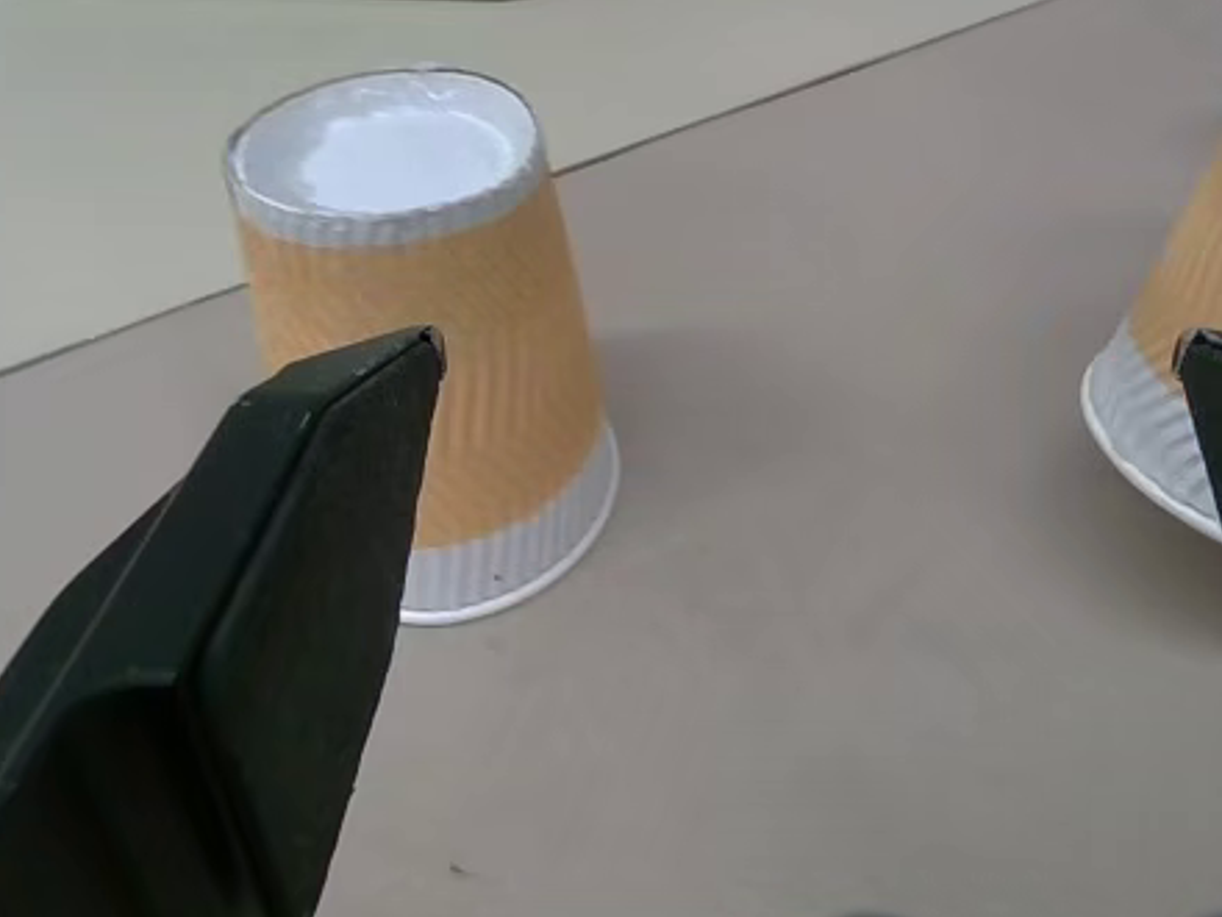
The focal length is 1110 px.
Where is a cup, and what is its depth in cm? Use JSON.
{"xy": [392, 195], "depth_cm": 18.0}
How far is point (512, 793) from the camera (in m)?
0.18
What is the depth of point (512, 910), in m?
0.17
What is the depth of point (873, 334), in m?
0.28
